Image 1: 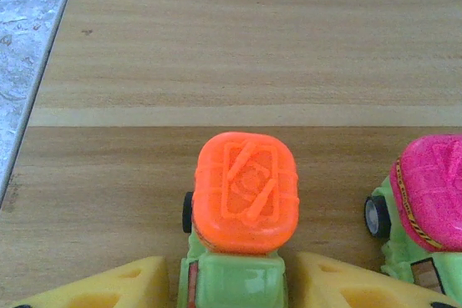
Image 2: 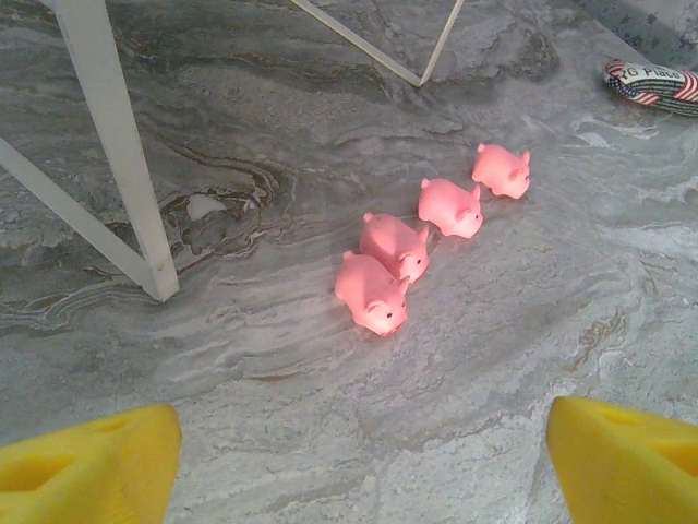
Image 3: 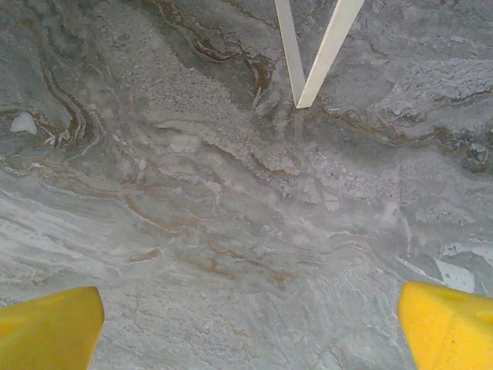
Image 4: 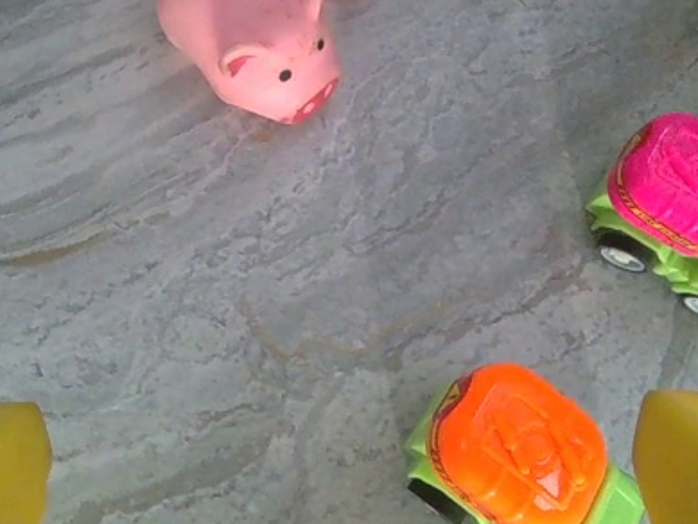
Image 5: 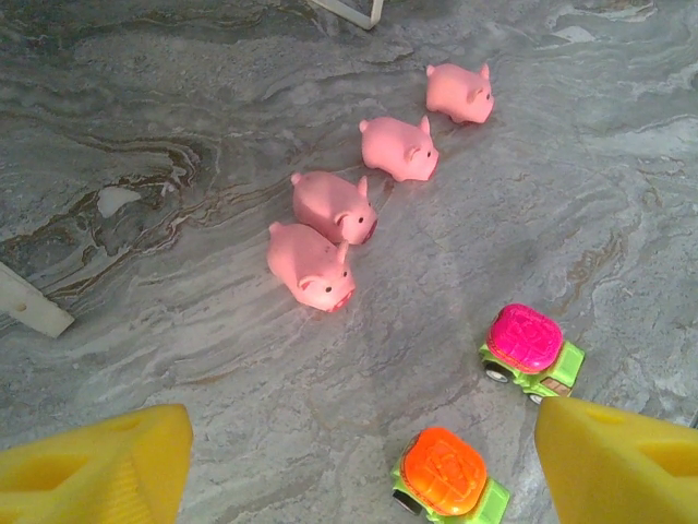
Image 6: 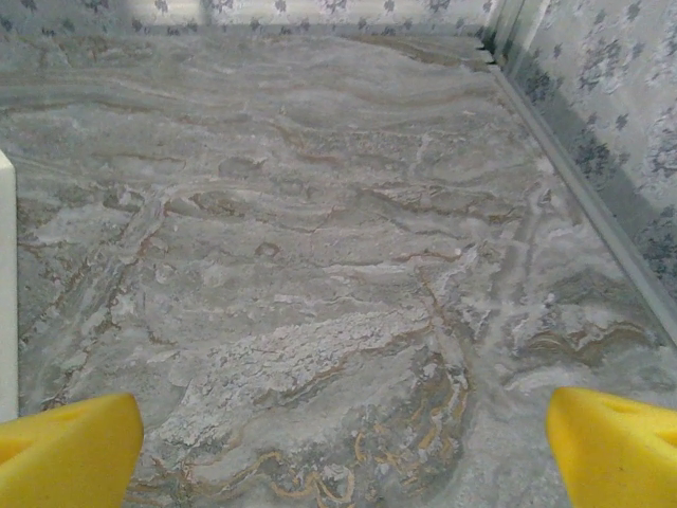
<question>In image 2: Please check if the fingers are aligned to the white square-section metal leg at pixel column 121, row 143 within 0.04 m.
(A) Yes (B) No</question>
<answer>(B) No</answer>
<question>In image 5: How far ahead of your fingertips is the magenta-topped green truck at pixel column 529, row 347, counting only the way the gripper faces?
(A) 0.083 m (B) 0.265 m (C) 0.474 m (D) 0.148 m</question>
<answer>(A) 0.083 m</answer>
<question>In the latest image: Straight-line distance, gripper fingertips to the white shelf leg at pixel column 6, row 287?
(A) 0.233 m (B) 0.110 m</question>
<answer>(A) 0.233 m</answer>
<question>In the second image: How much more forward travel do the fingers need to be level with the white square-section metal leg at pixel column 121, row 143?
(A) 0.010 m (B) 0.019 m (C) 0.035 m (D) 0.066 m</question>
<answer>(D) 0.066 m</answer>
